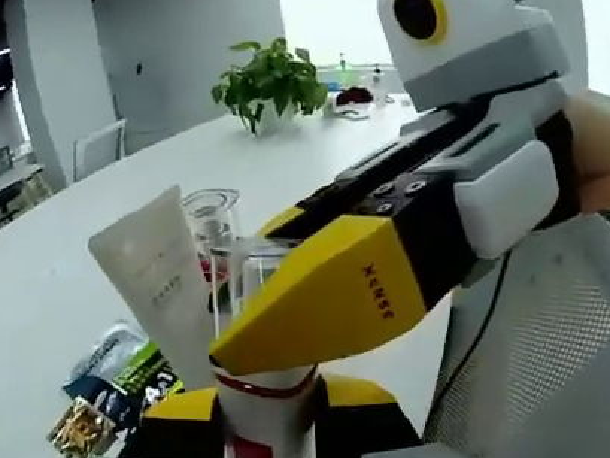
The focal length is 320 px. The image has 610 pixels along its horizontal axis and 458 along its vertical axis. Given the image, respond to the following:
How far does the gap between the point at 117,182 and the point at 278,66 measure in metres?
0.626

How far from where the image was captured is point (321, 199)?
0.115m

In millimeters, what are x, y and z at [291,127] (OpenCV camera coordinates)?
(-42, -363, 1093)

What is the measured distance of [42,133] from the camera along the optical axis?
6.403ft

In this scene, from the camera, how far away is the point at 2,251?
0.530 meters

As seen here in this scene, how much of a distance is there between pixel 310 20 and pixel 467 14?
8.374ft

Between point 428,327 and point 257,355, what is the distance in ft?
0.886

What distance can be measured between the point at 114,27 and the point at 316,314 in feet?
13.231

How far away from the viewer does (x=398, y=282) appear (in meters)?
0.065

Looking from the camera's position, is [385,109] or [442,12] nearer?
[442,12]

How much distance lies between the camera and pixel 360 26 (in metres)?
2.012

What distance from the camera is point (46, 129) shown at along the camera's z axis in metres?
1.901

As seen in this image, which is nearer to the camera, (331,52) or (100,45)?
(331,52)

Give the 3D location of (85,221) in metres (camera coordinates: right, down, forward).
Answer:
(-0.502, -0.020, 0.601)

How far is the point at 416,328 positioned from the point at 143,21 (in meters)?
3.582

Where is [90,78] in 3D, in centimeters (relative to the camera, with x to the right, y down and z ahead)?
(-191.8, -142.0, 216.1)

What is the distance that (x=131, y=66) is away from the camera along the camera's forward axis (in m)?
2.752

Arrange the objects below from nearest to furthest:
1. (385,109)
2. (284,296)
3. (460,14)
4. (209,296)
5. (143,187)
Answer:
1. (284,296)
2. (460,14)
3. (209,296)
4. (143,187)
5. (385,109)

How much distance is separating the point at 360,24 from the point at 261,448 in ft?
8.360

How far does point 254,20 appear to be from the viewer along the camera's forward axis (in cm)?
220.9

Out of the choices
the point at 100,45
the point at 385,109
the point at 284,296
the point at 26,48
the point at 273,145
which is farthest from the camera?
the point at 100,45

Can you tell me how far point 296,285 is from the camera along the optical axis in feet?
0.205

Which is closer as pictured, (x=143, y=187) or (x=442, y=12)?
(x=442, y=12)
